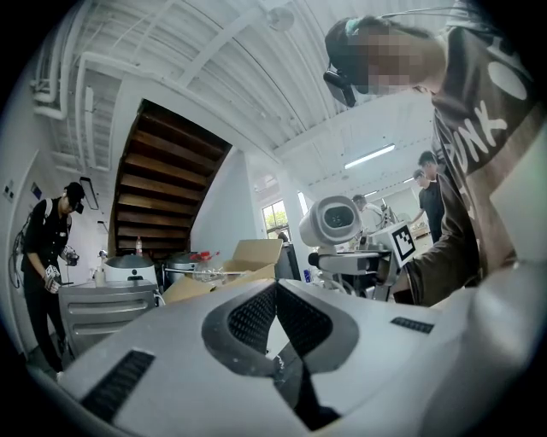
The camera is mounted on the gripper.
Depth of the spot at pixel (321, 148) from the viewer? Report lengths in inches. 88.6 in or so.
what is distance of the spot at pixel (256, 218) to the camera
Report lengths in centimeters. 150.8 cm or so.
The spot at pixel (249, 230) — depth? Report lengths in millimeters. 1482 mm, roughly.
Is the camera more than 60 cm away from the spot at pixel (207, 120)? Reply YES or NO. YES
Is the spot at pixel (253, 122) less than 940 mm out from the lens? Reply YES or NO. NO
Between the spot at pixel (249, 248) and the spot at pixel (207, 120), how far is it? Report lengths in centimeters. It comes to 148.9 cm.
